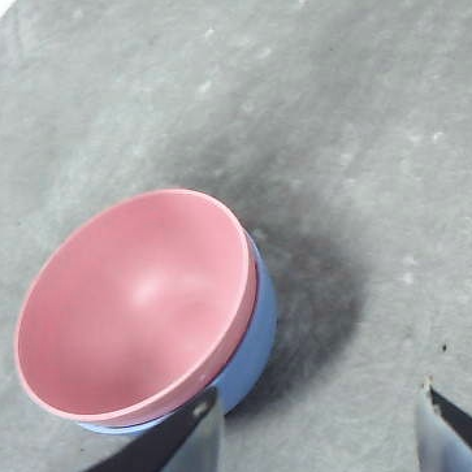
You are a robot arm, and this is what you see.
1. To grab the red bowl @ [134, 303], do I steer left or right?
left
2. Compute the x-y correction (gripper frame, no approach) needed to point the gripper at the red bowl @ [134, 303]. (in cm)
left 13.1; down 8.9
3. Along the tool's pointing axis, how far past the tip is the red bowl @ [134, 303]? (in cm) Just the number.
27.0
